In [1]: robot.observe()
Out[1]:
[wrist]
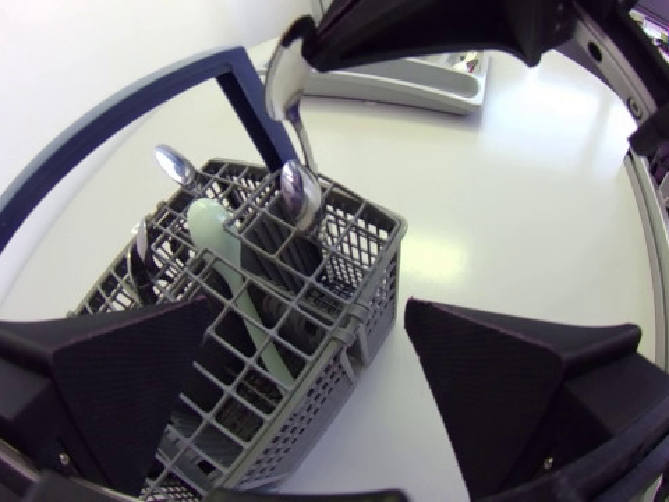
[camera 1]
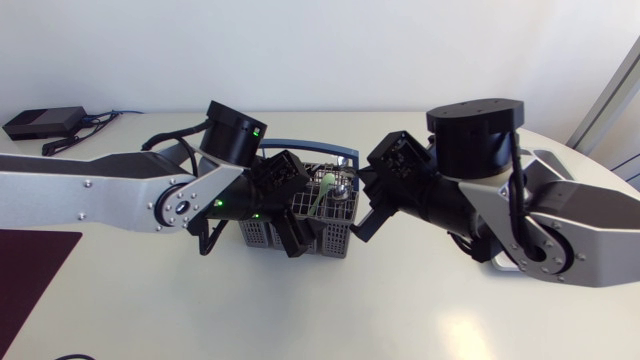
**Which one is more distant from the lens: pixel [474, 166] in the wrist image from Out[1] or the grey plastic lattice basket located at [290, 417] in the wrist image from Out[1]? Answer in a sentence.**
Of pixel [474, 166] in the wrist image from Out[1] and the grey plastic lattice basket located at [290, 417] in the wrist image from Out[1], the more distant from the viewpoint is pixel [474, 166] in the wrist image from Out[1].

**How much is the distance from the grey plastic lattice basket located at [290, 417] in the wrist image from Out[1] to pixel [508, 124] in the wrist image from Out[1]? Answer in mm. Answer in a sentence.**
A straight line from the grey plastic lattice basket located at [290, 417] in the wrist image from Out[1] to pixel [508, 124] in the wrist image from Out[1] would be 416 mm long.

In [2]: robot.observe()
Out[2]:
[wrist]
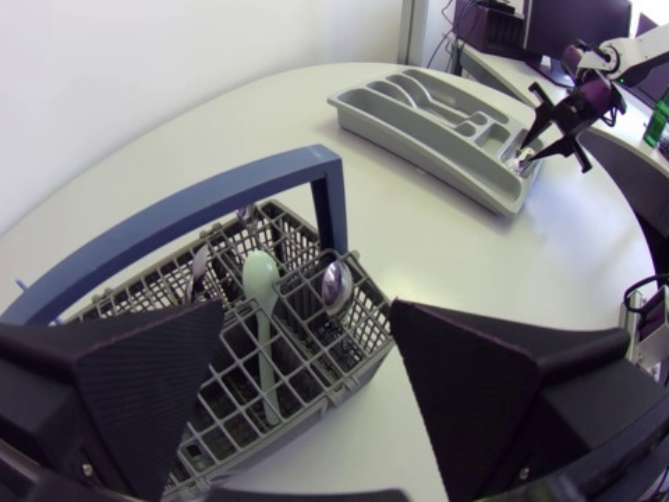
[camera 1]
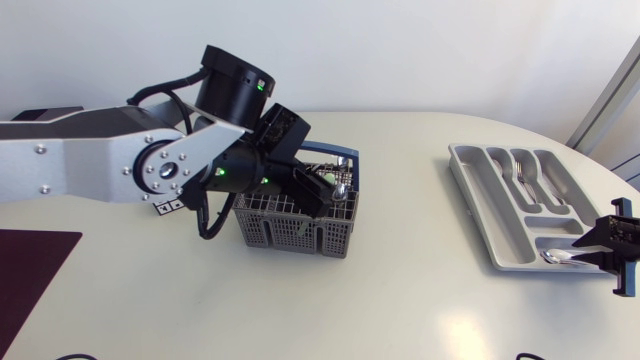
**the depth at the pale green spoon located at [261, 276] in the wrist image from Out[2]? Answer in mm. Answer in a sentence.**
The scene depth at the pale green spoon located at [261, 276] in the wrist image from Out[2] is 184 mm.

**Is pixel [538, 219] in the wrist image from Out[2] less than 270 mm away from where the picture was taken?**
Nope.

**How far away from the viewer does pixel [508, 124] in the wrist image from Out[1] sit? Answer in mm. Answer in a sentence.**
Seen from the camera, pixel [508, 124] in the wrist image from Out[1] lies at a depth of 353 mm.

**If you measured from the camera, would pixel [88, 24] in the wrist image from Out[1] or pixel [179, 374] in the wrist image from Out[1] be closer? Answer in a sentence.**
Between pixel [88, 24] in the wrist image from Out[1] and pixel [179, 374] in the wrist image from Out[1], the lens is nearest to pixel [179, 374] in the wrist image from Out[1].

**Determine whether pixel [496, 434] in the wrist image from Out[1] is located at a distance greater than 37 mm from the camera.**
Yep.

